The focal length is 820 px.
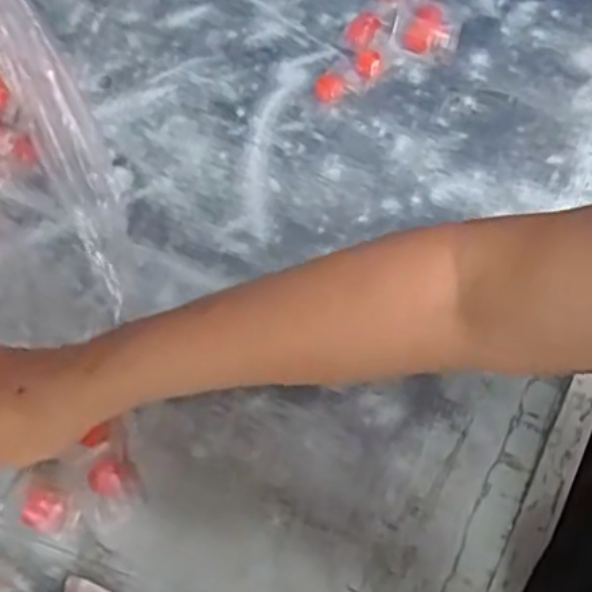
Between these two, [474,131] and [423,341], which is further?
[474,131]

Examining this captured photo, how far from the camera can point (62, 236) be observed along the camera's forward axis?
624mm

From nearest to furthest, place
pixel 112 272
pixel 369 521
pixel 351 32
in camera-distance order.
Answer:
1. pixel 369 521
2. pixel 112 272
3. pixel 351 32

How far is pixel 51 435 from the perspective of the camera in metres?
0.494

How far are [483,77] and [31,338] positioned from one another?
39.5 centimetres

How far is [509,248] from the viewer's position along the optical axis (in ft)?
1.283

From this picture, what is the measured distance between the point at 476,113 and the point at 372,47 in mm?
100

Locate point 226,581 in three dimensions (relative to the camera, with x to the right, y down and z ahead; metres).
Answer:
(-0.042, 0.177, 0.526)

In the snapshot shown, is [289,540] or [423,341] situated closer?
[423,341]

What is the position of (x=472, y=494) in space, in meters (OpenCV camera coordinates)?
(0.114, 0.128, 0.526)

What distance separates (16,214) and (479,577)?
1.374 feet

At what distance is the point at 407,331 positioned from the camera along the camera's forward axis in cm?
43.4

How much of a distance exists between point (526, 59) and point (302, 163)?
0.206 meters

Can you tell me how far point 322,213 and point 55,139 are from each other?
191 millimetres

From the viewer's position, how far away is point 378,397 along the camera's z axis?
0.550 metres

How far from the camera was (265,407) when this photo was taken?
22.16 inches

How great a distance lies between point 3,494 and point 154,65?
1.136 ft

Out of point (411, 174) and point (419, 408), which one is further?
point (411, 174)

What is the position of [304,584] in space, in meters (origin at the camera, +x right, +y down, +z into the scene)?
(0.007, 0.177, 0.517)

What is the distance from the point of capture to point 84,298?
0.605 m

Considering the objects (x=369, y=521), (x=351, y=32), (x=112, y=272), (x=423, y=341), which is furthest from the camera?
(x=351, y=32)

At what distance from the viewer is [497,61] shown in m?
0.649

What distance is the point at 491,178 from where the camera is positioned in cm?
61.1
